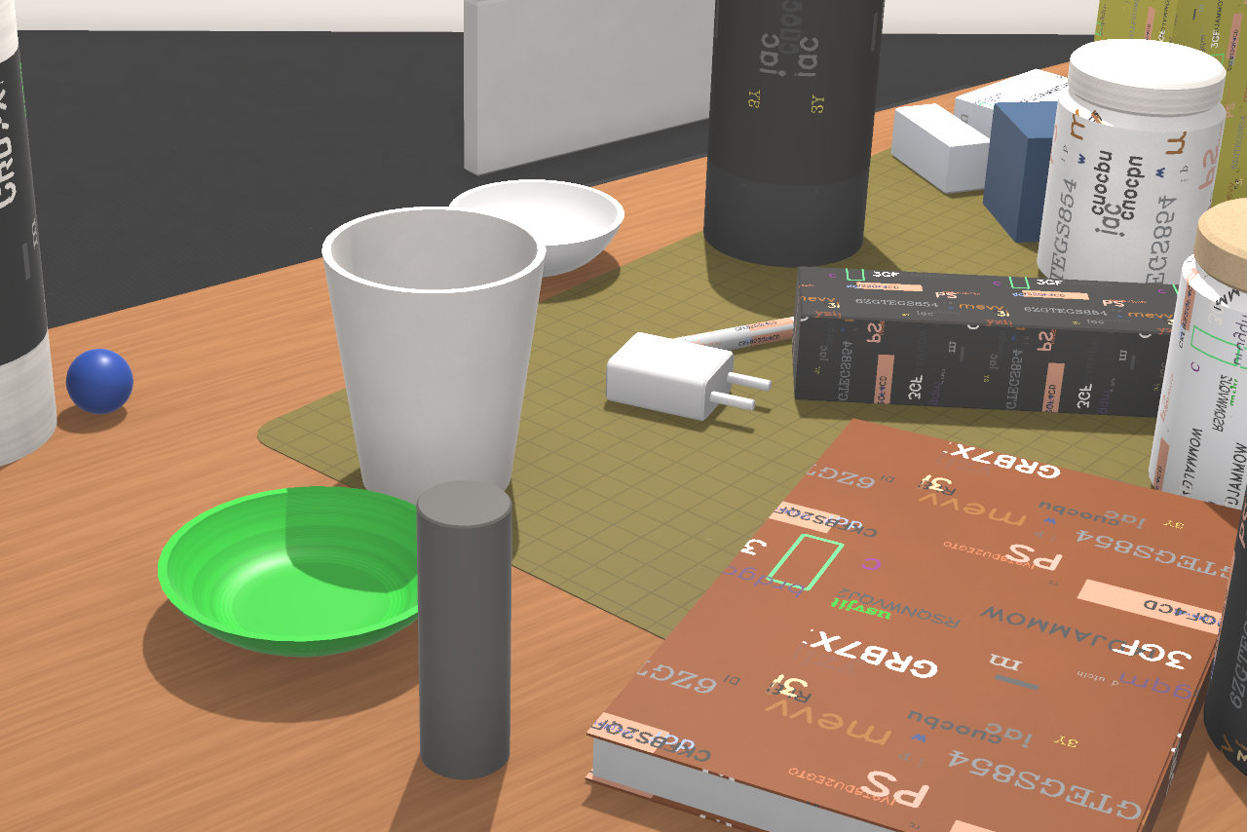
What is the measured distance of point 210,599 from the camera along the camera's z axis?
69.4 cm

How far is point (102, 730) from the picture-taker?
25.19 inches

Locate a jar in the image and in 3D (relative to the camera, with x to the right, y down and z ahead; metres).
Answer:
(1131, 162), at (0.218, -0.109, 0.906)

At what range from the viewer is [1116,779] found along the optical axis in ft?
1.983

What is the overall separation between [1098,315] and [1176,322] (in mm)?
84

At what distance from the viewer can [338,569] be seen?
71.8cm

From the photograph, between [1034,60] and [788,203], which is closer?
[788,203]

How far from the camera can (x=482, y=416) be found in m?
0.745

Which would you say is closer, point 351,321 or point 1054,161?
point 351,321

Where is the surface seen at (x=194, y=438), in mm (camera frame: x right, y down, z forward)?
(-164, 9, 807)

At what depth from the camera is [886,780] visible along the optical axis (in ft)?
1.970

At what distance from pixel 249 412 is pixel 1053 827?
37.8 centimetres

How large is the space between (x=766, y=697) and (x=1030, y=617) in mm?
101

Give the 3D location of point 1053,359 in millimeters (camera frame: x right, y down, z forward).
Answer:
(171, -22, 837)

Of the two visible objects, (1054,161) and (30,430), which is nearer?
(30,430)

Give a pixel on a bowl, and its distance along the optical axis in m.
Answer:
(553, 216), 0.989 m

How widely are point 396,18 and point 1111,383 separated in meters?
2.903

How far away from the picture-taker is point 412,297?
2.330ft

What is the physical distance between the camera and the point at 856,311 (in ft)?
2.750
